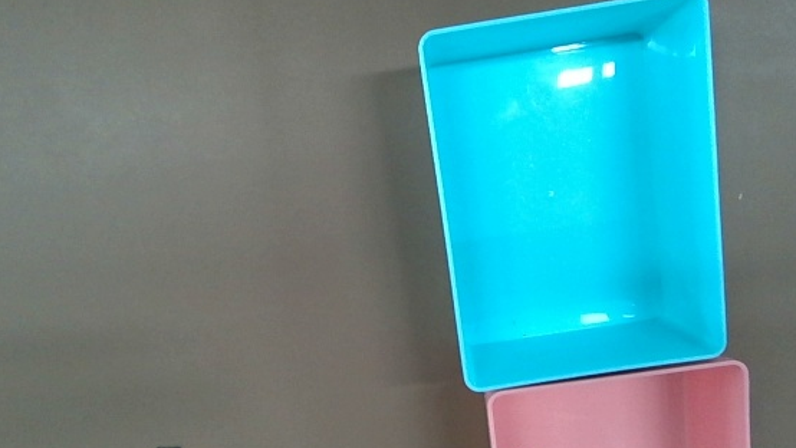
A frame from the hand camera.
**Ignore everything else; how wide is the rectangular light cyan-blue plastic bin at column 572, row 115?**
25.1 centimeters

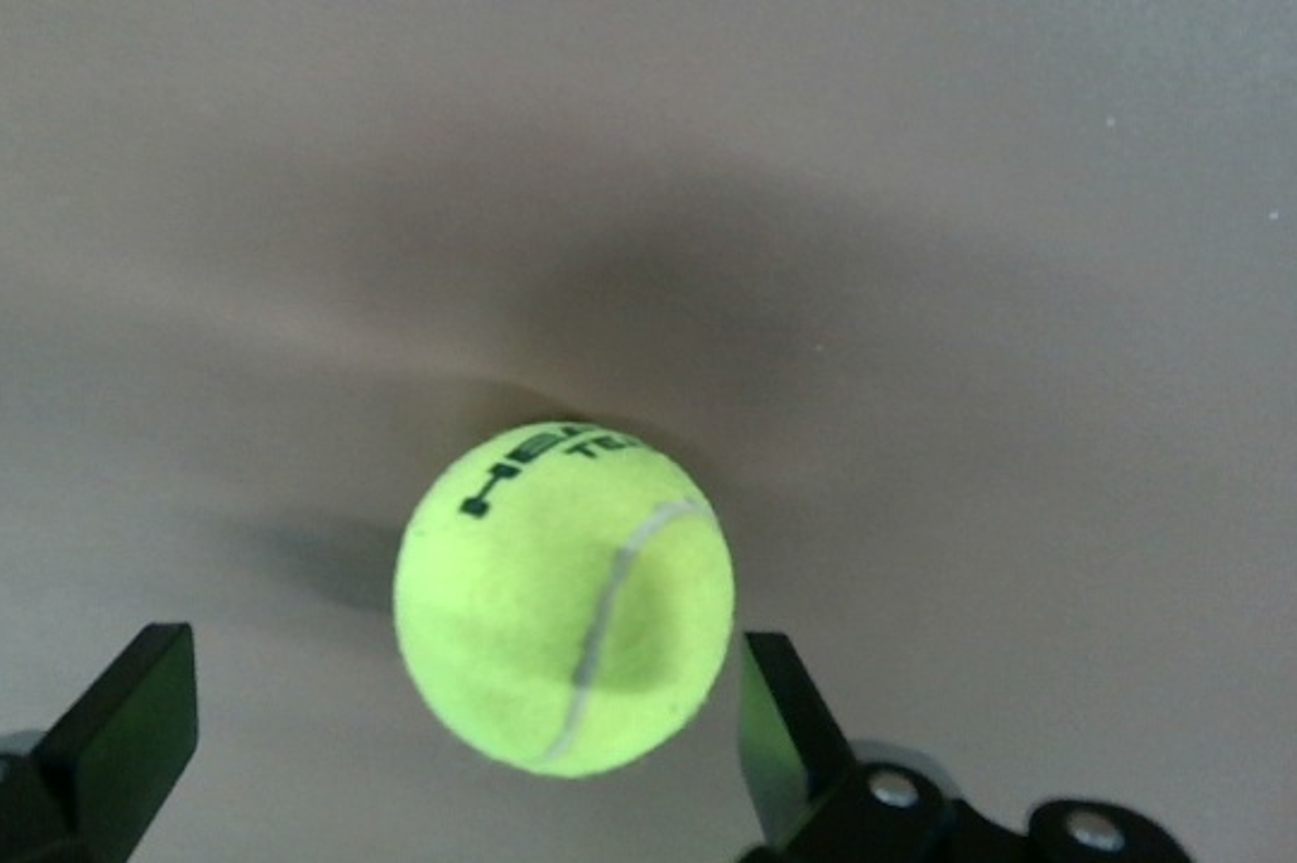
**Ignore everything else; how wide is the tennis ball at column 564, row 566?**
6.2 centimeters

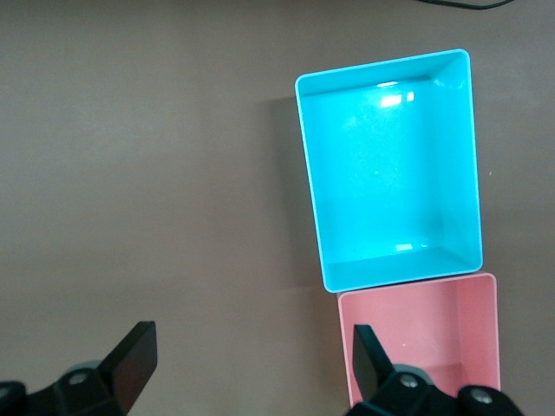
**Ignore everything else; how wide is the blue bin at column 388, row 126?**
25.2 centimeters

